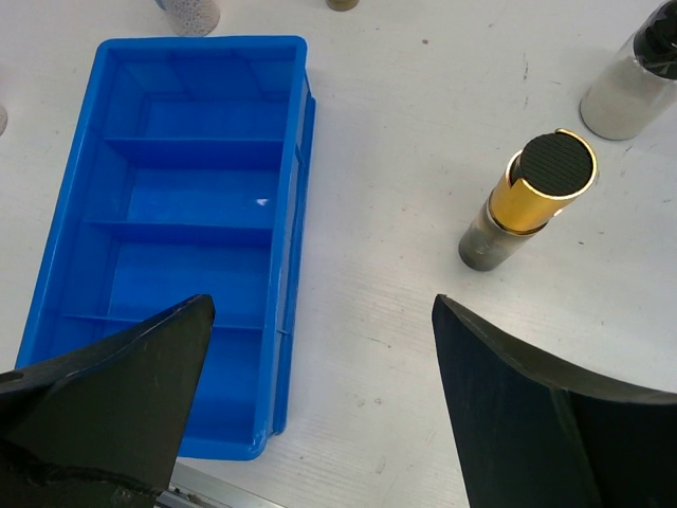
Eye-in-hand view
- Which way should I jog the tool to line it up with the gold-collared black-capped bottle at x=528, y=201, left or right?
- The gold-collared black-capped bottle at x=528, y=201 lies to the gripper's right.
- Looking at the gripper, is the whitish black-capped bottle at x=634, y=79 off to its left or its right?
- Relative to the end effector, the whitish black-capped bottle at x=634, y=79 falls on the right.
- Identify whether the blue tray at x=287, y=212 is left or right of the gripper in the image.
- Relative to my fingers, the blue tray is on my left.
- Where along the depth axis is the blue tray, counting from the camera? (Unit: metres)
- Relative to the camera, the blue tray sits at a depth of 0.325 m.
- How much reach is still needed along the approach axis to get level with the gold-collared black-capped bottle at x=528, y=201? (Unit: metres)
- Only counting the approach direction, the gold-collared black-capped bottle at x=528, y=201 is forward of the fingertip plane by 0.092 m.
